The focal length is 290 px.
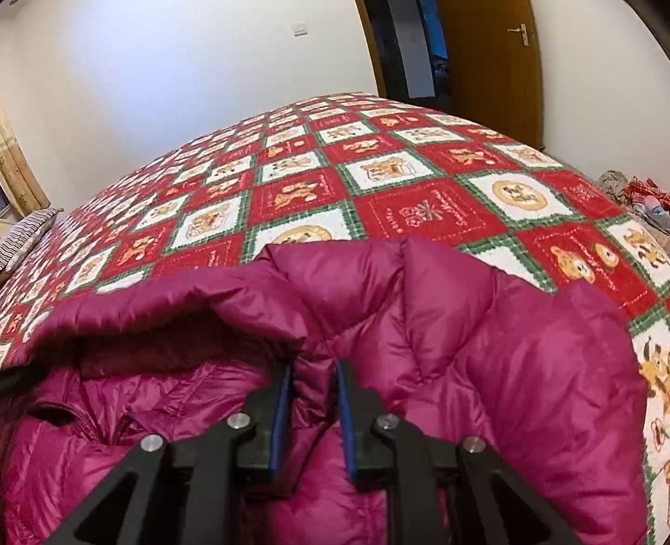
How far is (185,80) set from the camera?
1093 millimetres

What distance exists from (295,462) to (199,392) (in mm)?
61

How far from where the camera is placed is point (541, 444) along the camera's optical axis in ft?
0.222

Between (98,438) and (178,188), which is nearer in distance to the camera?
(98,438)

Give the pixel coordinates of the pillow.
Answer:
(12, 249)

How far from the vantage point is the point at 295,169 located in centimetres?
37.4

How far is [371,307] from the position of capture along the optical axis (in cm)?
14.2

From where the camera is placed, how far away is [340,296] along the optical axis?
0.463 feet

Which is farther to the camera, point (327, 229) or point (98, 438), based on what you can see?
point (327, 229)

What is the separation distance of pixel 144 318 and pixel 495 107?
6.407 feet

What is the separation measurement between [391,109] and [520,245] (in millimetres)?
530

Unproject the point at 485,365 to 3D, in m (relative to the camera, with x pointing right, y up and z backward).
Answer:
(0.063, -0.037, -0.102)

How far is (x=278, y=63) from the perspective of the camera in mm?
1199

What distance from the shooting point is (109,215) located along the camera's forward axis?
1.780ft

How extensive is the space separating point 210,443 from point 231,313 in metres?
0.061

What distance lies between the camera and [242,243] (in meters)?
0.256

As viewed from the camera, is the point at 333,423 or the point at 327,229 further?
the point at 327,229

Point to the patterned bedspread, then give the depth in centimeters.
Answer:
(414, 210), 23.8 centimeters

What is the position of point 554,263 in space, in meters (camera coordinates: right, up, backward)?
(0.156, 0.010, -0.159)
